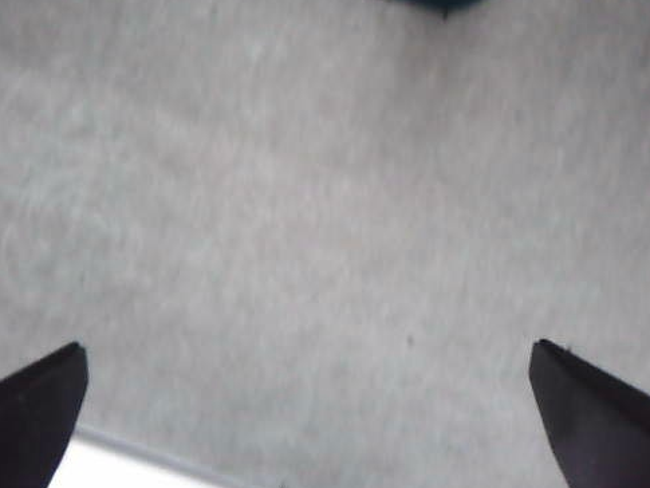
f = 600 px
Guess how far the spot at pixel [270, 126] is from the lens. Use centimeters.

About 27.9 cm.

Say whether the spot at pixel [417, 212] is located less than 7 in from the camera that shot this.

no

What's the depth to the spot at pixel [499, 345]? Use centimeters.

Maybe 29.8 cm.

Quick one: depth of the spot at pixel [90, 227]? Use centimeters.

The camera is 29.8 cm from the spot at pixel [90, 227].

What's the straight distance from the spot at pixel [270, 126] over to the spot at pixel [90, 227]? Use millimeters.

That's roughly 104 mm.

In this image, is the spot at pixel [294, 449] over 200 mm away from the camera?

yes

